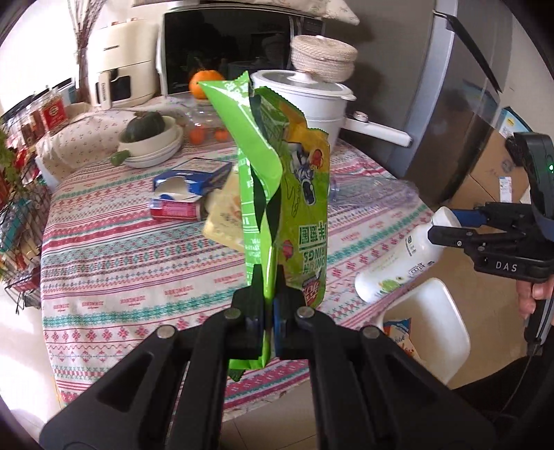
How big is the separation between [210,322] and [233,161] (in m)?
0.420

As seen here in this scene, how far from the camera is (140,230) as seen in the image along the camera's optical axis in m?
0.305

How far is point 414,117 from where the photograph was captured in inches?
16.83

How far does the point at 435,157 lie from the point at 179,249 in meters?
0.778

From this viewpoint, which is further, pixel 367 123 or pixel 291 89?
pixel 367 123

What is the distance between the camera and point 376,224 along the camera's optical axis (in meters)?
0.364

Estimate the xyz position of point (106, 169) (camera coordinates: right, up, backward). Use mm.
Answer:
(-405, 124, -409)

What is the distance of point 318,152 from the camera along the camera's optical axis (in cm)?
17.1

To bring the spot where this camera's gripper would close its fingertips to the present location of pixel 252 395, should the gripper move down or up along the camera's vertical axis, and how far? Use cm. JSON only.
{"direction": "down", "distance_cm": 17.1}

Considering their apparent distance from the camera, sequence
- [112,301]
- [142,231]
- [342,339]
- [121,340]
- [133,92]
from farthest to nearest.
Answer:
[133,92] > [142,231] > [112,301] > [121,340] > [342,339]

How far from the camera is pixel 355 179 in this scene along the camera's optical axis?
1.293ft

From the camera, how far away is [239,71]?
1.525 ft

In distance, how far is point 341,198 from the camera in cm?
39.3

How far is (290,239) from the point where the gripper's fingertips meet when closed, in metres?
0.027

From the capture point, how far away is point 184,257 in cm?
28.7

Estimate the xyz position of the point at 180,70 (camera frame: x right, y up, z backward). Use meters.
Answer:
(-0.218, 0.369, -0.400)

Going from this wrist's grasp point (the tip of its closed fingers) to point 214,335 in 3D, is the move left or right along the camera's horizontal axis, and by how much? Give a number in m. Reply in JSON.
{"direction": "left", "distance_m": 0.019}

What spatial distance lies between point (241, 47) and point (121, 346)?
2.130 feet

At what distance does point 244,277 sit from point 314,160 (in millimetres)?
182

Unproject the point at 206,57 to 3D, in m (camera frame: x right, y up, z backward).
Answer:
(-0.153, 0.401, -0.399)

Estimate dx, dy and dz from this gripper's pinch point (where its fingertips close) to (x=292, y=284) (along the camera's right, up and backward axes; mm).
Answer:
(17, -11, -10)

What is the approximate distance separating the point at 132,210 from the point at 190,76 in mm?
365

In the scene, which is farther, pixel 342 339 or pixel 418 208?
pixel 418 208

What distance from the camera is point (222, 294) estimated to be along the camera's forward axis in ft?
0.844

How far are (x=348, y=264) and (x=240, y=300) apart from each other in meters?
0.257

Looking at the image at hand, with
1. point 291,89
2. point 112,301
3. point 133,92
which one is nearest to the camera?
point 112,301
